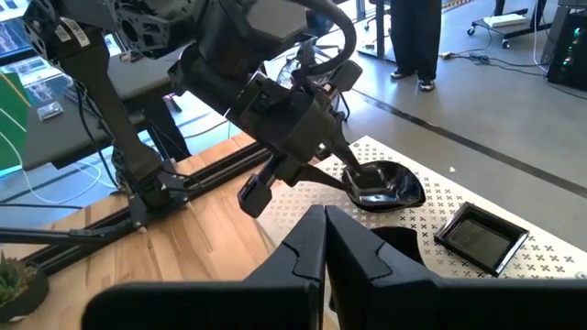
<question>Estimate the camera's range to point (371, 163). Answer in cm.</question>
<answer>40.3 cm</answer>
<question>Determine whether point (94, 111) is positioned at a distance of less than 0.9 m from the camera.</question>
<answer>yes</answer>
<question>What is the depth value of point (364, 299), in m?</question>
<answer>0.061 m</answer>
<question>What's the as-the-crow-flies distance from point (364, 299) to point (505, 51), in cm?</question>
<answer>367.3 cm</answer>
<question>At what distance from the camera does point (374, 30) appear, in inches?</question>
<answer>149.6 in</answer>
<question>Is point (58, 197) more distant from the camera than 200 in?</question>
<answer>no</answer>
